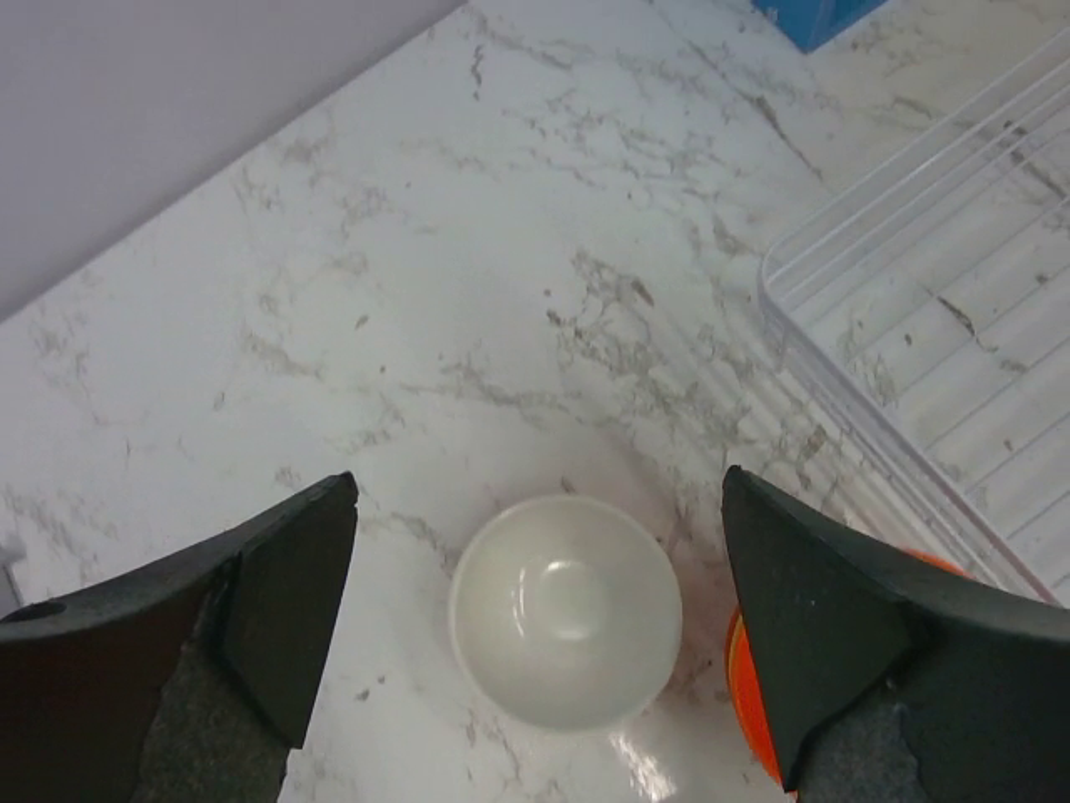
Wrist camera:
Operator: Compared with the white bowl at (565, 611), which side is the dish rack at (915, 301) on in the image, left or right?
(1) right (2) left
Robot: (1) right
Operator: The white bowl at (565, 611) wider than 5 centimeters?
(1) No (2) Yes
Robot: (2) Yes
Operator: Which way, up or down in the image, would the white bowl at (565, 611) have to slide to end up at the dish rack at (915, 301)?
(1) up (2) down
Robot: (1) up
